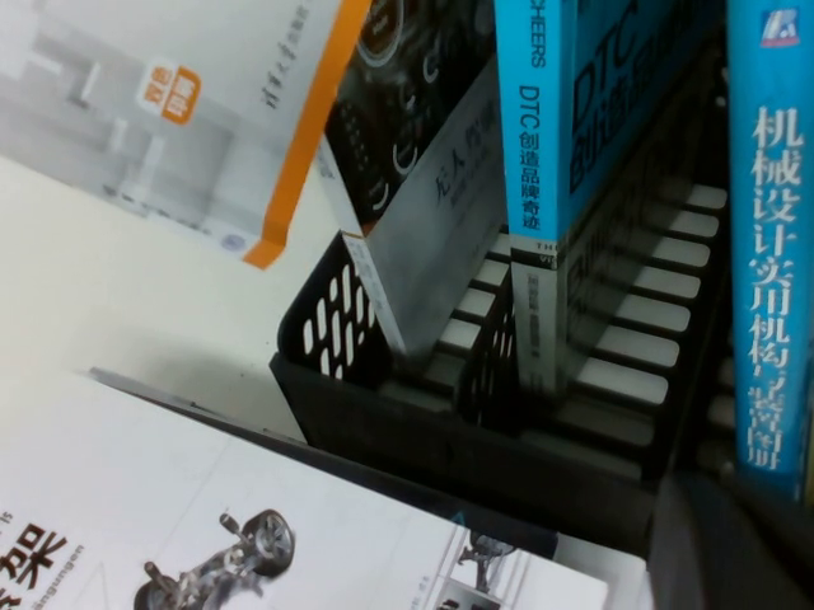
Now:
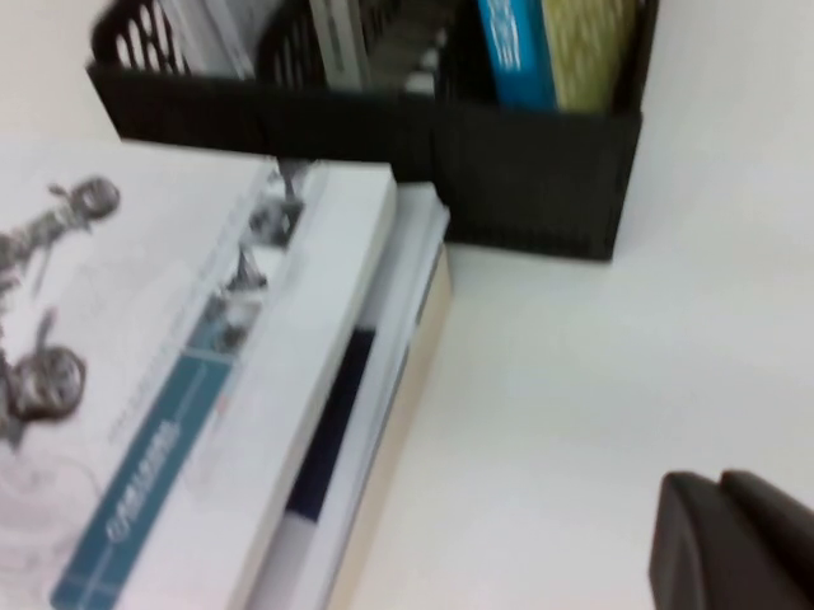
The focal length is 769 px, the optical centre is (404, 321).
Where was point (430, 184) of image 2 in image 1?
[640, 553]
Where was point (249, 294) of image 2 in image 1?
out of view
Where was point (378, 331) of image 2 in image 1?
out of view
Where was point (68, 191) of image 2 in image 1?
[240, 529]
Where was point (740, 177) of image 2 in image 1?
out of view
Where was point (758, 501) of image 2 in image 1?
on the gripper
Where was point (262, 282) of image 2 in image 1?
out of view
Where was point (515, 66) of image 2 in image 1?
[769, 465]
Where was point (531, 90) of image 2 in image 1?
[782, 485]
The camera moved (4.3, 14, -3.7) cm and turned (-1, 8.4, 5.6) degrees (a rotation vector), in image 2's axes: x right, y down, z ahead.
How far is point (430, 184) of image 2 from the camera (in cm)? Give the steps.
Same point in image 1: (640, 553)
Lens distortion: small
With the camera's turn undone = (640, 553) rotated by (1, -8.4, -5.6) degrees = (540, 513)
Shift in y = 513 - 184 = 329 px
Pixels from centre = 513 - 321 = 192 px
Depth = (focal length · move down - pixels from centre · move ahead) / shift = (769 · 14 - 192 · (-3.7)) / 329 = (10766 - (-710.4)) / 329 = 11476.4 / 329 = 34.9 cm
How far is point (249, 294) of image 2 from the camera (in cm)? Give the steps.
Same point in image 1: out of view, so can't triangulate
Estimated depth ≈ 29.1 cm
